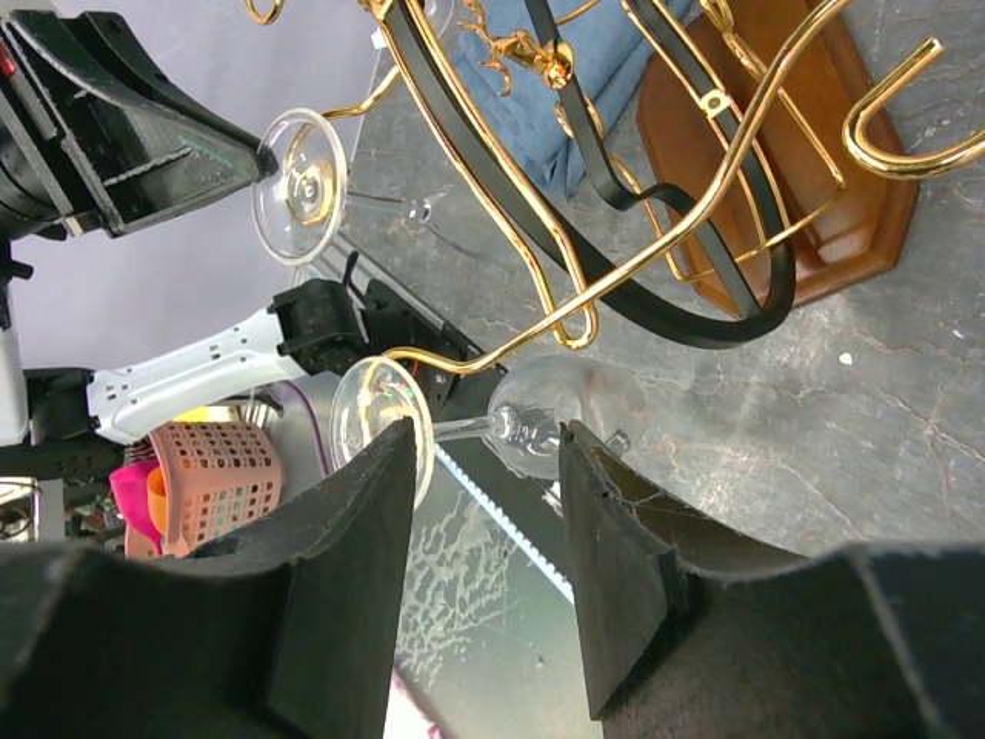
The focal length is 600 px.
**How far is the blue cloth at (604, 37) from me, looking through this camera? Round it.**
Roughly 45 centimetres

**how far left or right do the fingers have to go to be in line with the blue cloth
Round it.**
Right 9 centimetres

